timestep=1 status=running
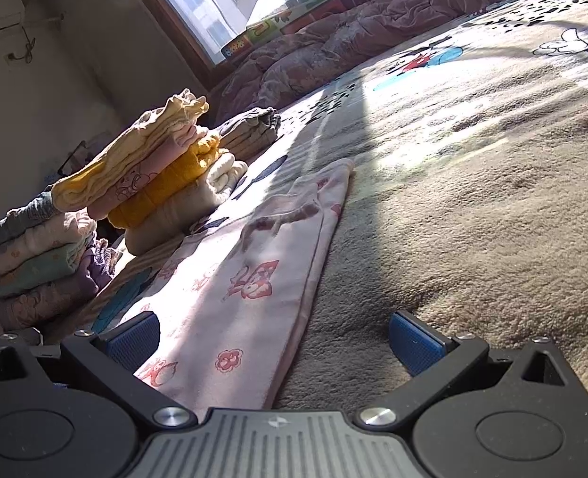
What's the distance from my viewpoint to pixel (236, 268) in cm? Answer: Maybe 25.3 cm.
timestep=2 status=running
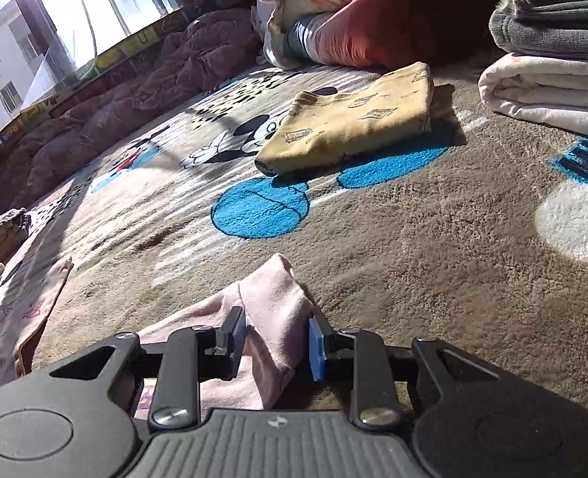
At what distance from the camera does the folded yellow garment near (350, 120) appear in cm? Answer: 28.9 cm, roughly.
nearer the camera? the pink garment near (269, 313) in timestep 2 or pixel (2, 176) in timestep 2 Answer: It looks like the pink garment near (269, 313) in timestep 2 is nearer.
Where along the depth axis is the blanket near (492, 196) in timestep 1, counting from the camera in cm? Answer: Roughly 16.2 cm from the viewpoint.
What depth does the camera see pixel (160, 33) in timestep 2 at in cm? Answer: It's about 139.2 cm away.
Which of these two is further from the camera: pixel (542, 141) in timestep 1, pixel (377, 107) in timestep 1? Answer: Farther: pixel (377, 107) in timestep 1
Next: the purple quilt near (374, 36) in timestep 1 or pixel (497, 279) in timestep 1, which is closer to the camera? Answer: Going with pixel (497, 279) in timestep 1.
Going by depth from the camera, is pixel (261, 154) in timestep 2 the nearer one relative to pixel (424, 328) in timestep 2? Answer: No.
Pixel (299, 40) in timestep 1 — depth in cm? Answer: Somewhere near 140.1 cm.
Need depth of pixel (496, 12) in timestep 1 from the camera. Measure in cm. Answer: 64.5 cm from the camera.
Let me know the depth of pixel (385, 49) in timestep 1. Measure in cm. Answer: 110.3 cm or so.
